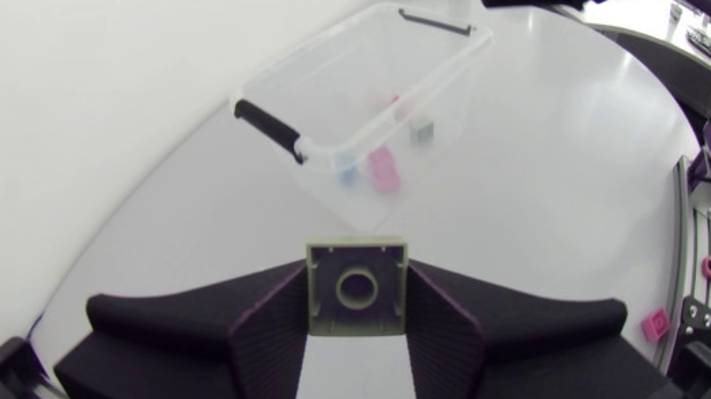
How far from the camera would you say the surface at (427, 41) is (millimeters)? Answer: Around 395 millimeters
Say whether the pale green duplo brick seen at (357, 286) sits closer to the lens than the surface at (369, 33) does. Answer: Yes
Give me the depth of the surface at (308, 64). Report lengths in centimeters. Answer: Around 36.7 centimeters
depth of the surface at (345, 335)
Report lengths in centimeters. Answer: Around 9.6 centimeters
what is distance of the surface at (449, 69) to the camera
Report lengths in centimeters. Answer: Around 27.2 centimeters
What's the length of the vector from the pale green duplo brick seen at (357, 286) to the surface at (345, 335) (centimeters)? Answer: Around 1.8 centimeters
